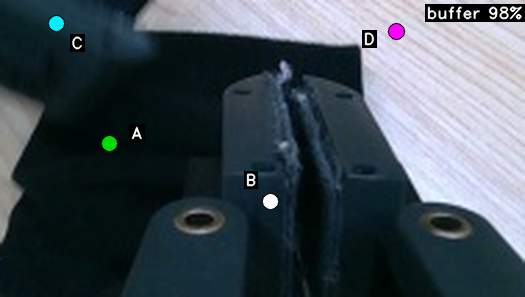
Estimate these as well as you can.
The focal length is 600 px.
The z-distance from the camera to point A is 161 millimetres.
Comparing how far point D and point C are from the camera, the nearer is point C.
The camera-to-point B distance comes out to 77 millimetres.
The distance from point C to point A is 57 millimetres.
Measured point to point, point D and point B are 131 millimetres apart.
